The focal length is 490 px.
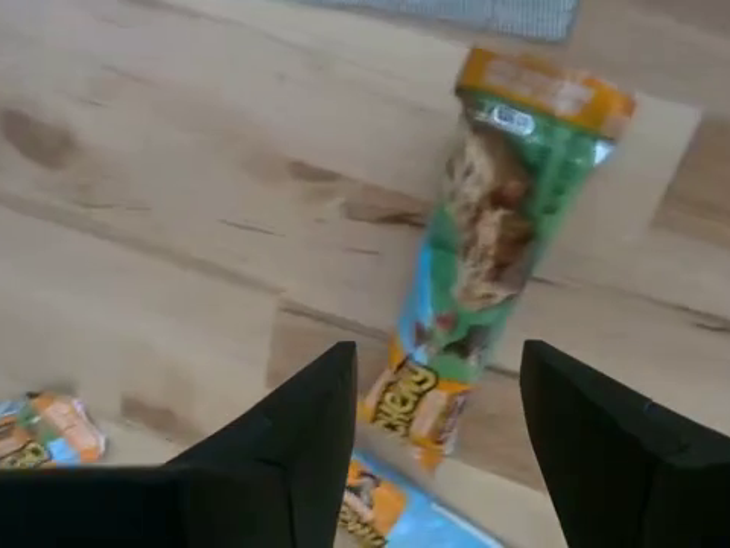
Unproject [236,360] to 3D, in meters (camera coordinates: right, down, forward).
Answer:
(-0.048, 0.032, 0.189)

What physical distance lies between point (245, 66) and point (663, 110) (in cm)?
11.6

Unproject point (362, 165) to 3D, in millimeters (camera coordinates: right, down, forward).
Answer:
(0, -32, 148)

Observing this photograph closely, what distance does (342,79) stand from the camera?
14.1cm

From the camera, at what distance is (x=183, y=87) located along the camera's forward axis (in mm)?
156

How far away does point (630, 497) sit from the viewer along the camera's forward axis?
6.2 cm

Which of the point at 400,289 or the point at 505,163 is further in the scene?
the point at 400,289

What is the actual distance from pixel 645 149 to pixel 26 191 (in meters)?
0.21

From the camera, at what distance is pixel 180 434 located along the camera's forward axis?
21.3 cm

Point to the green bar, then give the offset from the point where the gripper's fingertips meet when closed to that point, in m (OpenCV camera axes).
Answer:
(498, 261), offset (0.018, -0.022, 0.020)

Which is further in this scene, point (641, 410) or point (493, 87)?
point (493, 87)

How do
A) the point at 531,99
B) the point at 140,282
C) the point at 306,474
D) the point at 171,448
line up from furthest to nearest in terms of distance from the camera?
1. the point at 171,448
2. the point at 140,282
3. the point at 531,99
4. the point at 306,474

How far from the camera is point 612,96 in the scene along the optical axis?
4.66 inches

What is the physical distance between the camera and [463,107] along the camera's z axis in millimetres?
123

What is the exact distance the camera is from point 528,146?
0.12 metres

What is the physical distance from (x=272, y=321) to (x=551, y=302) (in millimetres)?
95

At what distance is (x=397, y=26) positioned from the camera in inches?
5.16

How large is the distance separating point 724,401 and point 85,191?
0.22 meters
